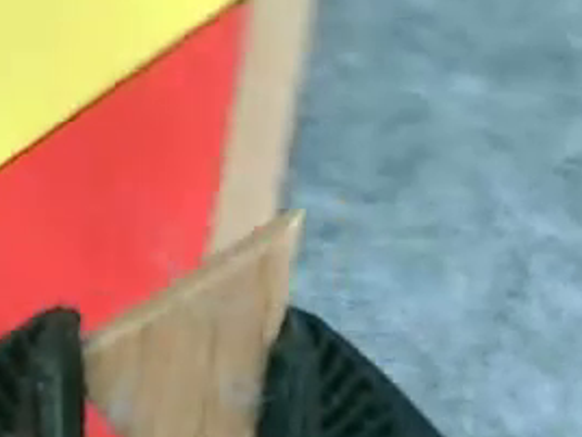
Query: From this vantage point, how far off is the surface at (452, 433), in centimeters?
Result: Estimated at 18.0cm.
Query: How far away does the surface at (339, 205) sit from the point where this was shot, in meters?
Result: The depth is 0.168m.
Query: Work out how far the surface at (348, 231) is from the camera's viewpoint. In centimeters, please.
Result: It's about 17.0cm away.
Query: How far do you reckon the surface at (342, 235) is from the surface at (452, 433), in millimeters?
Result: Somewhere around 41mm.
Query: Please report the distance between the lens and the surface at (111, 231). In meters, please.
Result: 0.160m or so.
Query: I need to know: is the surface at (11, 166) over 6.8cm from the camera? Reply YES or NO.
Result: YES.
